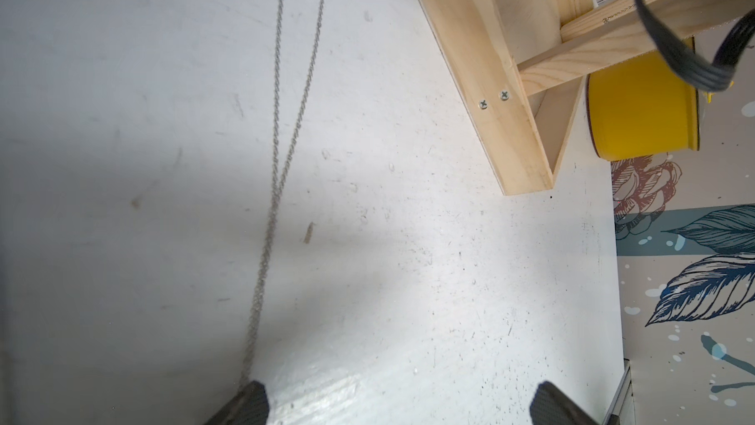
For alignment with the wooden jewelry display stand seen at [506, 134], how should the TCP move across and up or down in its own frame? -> 75 mm to the right; 59 mm up
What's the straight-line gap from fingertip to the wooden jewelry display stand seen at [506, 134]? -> Approximately 168 mm
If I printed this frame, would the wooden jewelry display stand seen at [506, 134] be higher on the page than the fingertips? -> Yes
